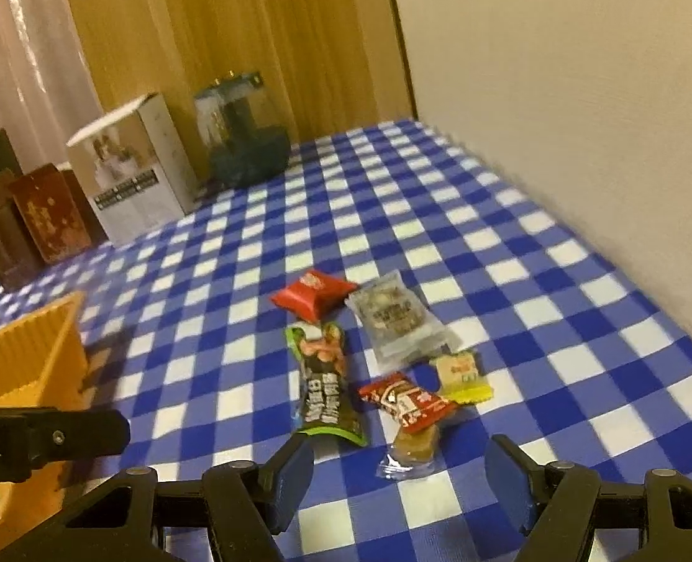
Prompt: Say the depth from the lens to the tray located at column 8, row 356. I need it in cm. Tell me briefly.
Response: Depth: 40.5 centimeters.

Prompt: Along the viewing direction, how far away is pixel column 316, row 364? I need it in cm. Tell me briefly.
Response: Its depth is about 28.4 centimeters.

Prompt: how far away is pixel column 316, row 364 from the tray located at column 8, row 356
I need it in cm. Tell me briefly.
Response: They're about 37.3 centimeters apart.

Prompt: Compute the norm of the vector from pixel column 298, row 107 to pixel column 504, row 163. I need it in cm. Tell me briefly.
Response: Somewhere around 39.3 centimeters.

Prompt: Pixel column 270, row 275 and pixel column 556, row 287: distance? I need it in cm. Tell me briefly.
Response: The distance is about 25.8 centimeters.

